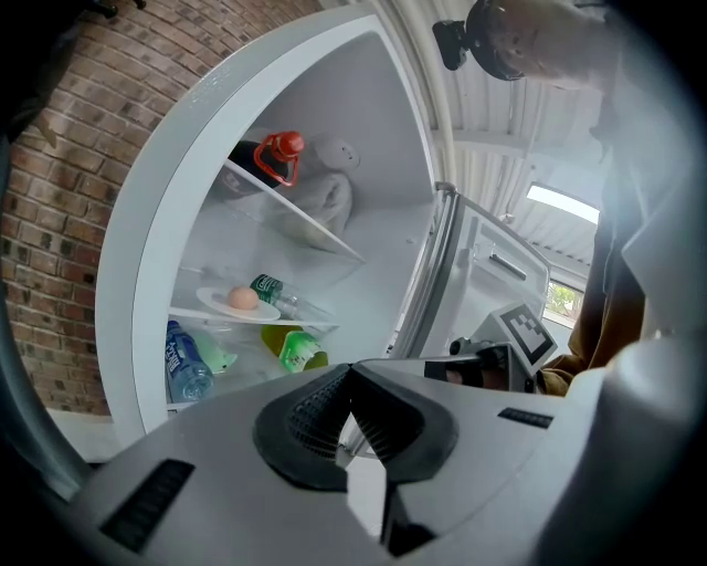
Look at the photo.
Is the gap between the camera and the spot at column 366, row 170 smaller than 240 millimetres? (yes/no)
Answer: no
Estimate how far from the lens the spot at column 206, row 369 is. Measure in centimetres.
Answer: 21.8 centimetres
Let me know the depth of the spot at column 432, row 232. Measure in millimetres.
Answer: 415 millimetres
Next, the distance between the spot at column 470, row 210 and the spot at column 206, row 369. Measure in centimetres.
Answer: 69.6 centimetres
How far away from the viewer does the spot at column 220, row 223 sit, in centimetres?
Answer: 37.1 centimetres
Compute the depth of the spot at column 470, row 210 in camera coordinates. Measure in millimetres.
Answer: 379 millimetres
